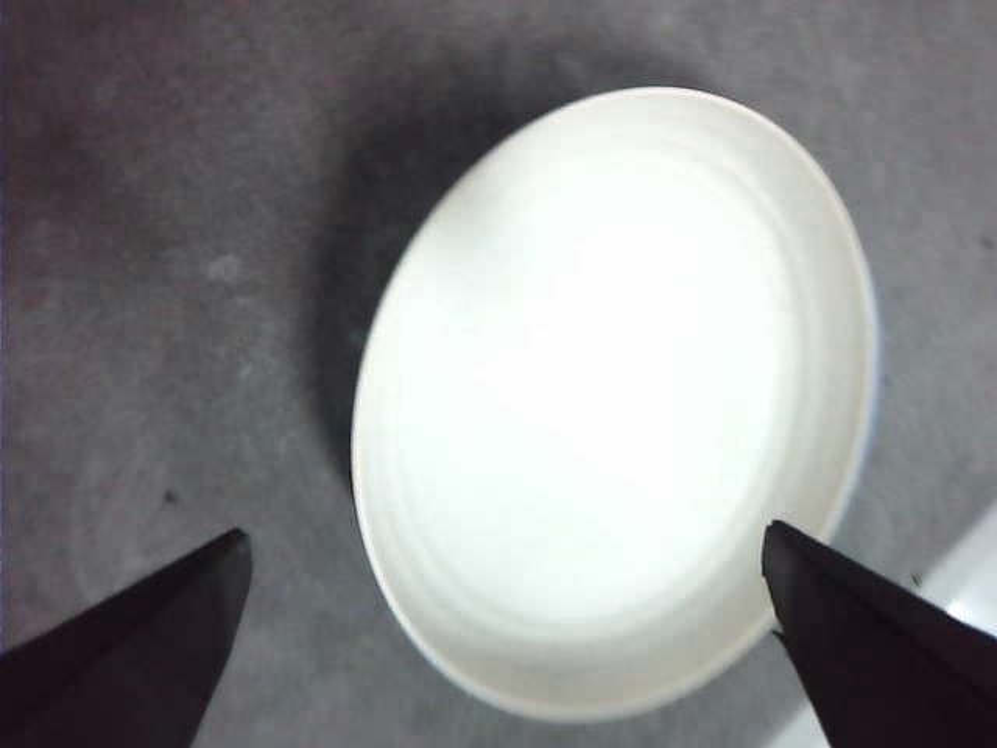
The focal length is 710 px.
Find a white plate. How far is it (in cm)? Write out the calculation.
Pixel: (623, 376)
Opposite edges: (437, 669), (788, 135)
Size in pixels = √((788 − 437)² + (669 − 135)²) = 639 px
Real size ≈ 20.8 cm
Distance from the camera = focal length × real size ÷ size in pixels = 710 × 20.8 ÷ 639 = 23.1 cm
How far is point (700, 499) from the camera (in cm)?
27.6
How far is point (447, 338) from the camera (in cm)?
22.5
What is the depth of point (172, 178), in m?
0.196
